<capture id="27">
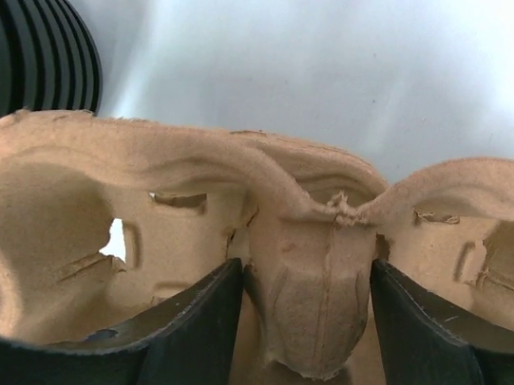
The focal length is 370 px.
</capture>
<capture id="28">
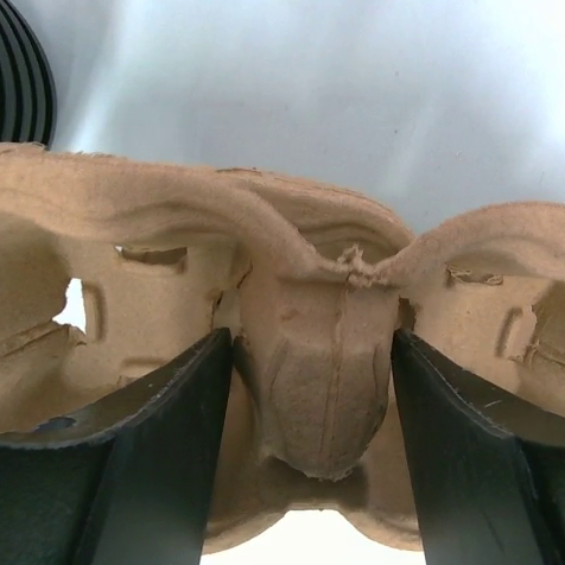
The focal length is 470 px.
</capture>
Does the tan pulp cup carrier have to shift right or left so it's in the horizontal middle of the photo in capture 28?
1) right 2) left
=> 2
